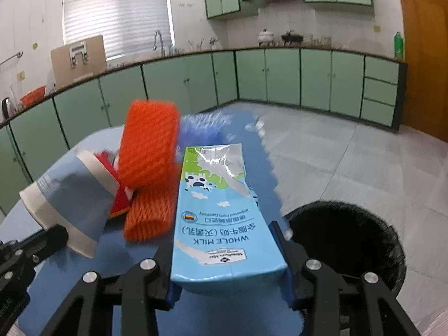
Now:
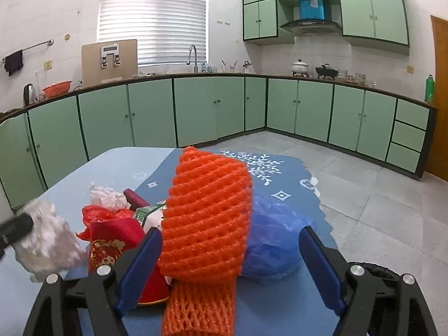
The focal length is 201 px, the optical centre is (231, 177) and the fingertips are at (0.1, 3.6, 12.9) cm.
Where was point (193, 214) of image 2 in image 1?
[139, 137]
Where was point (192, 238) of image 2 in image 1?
[136, 153]
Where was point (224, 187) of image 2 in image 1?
[157, 118]
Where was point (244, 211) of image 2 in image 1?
[170, 129]
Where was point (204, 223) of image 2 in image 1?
[144, 142]
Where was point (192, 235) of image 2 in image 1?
[136, 151]
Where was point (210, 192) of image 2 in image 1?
[148, 123]
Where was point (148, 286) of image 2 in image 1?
[114, 200]
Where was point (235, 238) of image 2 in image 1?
[164, 145]
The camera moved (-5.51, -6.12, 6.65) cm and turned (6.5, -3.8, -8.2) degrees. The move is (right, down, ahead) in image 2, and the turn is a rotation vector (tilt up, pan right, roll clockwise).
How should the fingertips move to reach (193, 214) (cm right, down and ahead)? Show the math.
In image 1: (139, 137)
Lens distortion: too large to triangulate
Depth by eye ≈ 14.1 cm
Right of the camera = (x − centre x) × depth ÷ focal length = (193 − 231) × 14.1 ÷ 201 = -2.7 cm
Down from the camera = (y − centre y) × depth ÷ focal length = (214 − 177) × 14.1 ÷ 201 = 2.6 cm
Offset = (right, down, depth) − fingertips = (-2.7, 2.6, 14.1) − (0.1, 3.6, 12.9) = (-2.8, -1.0, 1.2) cm
Between the fingers? maybe
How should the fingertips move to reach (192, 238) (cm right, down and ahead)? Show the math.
In image 1: (136, 153)
Lens distortion: too large to triangulate
Depth by eye ≈ 13.5 cm
Right of the camera ≈ -2.7 cm
Down from the camera ≈ 4.3 cm
Offset = (right, down, depth) − fingertips = (-2.7, 4.3, 13.5) − (0.1, 3.6, 12.9) = (-2.8, 0.7, 0.6) cm
Between the fingers? maybe
